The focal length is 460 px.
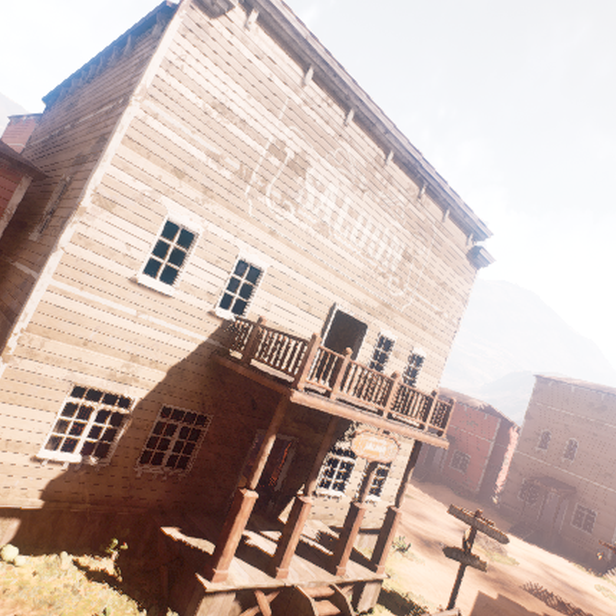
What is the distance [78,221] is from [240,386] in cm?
546

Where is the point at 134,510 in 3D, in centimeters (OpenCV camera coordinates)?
(-384, 447, 1059)

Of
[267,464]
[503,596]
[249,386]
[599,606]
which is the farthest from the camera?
[599,606]

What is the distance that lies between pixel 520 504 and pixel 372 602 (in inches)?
1047

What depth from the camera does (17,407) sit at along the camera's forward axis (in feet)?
29.1

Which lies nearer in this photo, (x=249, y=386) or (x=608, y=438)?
(x=249, y=386)

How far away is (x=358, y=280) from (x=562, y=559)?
25.9 metres

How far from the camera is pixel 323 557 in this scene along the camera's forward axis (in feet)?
39.4

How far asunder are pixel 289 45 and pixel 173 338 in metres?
7.64

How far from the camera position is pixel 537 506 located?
3289 cm

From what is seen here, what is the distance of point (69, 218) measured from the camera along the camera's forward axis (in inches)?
348

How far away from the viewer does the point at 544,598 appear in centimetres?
1951

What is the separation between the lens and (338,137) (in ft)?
41.4

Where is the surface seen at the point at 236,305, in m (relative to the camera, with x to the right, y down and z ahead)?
(-2.49, -0.14, 16.31)

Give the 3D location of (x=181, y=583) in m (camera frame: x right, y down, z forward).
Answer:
(-2.43, 5.33, 9.27)

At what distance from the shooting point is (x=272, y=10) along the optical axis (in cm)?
1046

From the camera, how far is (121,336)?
9822mm

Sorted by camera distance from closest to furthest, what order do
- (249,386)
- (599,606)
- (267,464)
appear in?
(249,386)
(267,464)
(599,606)

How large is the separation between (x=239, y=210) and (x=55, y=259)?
409cm

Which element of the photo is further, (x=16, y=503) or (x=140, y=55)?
(x=140, y=55)

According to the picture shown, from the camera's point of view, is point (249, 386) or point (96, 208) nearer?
point (96, 208)

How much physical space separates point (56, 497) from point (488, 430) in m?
34.8

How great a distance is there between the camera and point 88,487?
32.7 feet
